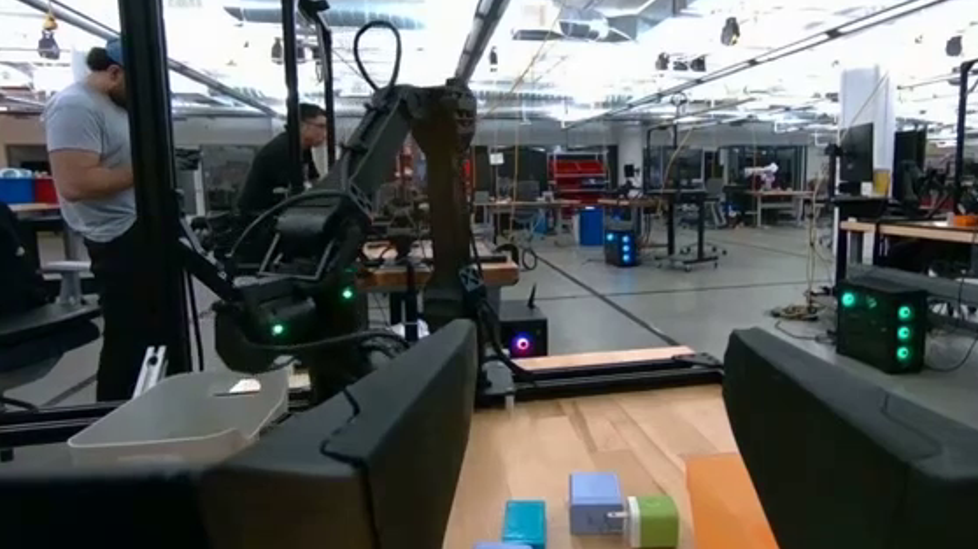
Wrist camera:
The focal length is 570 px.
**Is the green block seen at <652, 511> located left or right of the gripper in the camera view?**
right

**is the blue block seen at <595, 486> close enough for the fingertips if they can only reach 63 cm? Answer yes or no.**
yes

